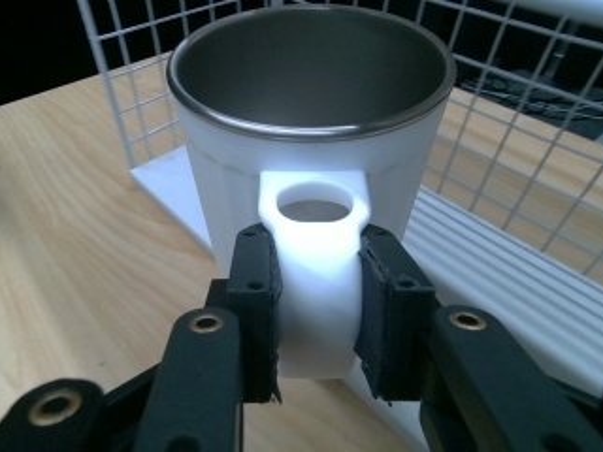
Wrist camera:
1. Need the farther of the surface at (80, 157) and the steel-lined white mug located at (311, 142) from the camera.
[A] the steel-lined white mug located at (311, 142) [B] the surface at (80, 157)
B
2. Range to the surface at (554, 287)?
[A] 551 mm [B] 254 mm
B
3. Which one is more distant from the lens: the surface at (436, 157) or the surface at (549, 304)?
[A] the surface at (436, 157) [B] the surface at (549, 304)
A
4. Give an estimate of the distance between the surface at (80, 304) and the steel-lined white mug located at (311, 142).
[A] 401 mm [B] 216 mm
B
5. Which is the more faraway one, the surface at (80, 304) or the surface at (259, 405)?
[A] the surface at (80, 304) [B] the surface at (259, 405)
A
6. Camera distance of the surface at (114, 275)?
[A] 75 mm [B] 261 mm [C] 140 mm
B
